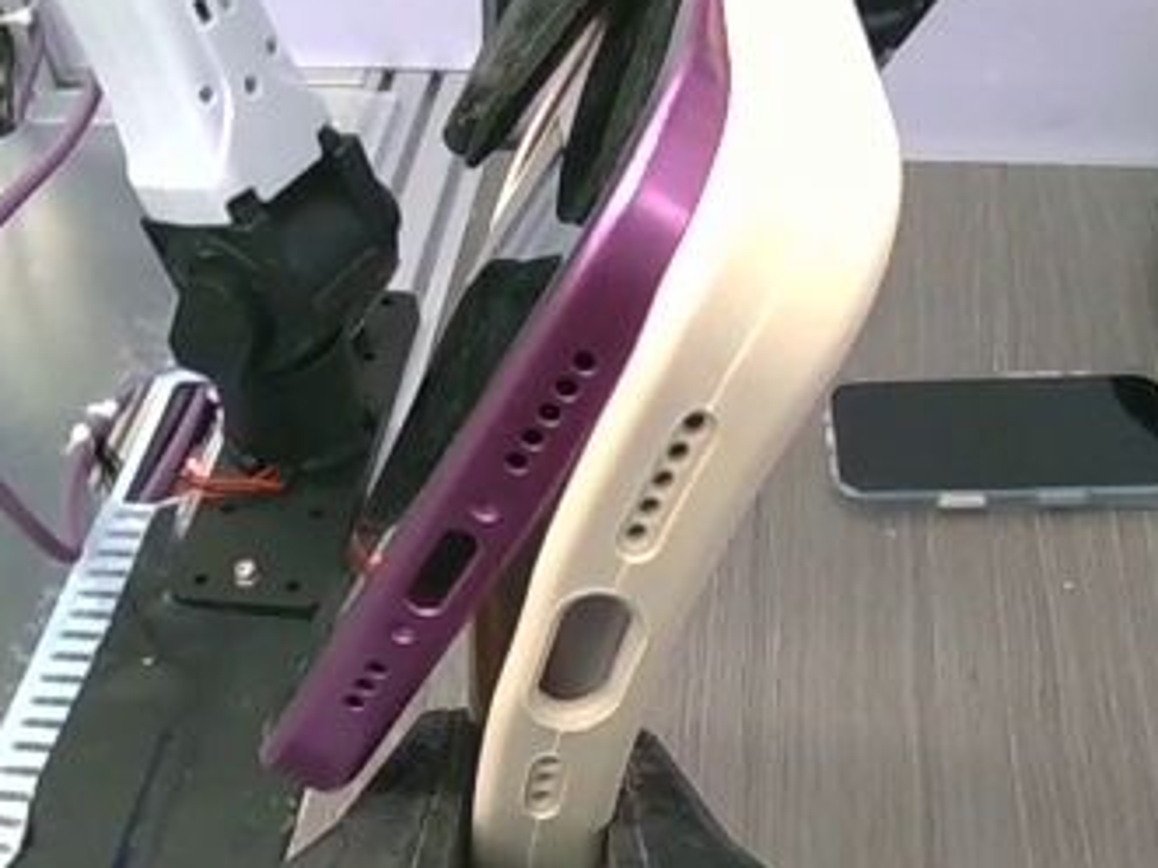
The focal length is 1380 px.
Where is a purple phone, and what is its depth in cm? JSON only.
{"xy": [502, 474], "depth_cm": 10.1}
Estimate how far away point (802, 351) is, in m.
0.089
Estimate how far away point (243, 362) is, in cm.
53.0
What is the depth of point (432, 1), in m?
0.792
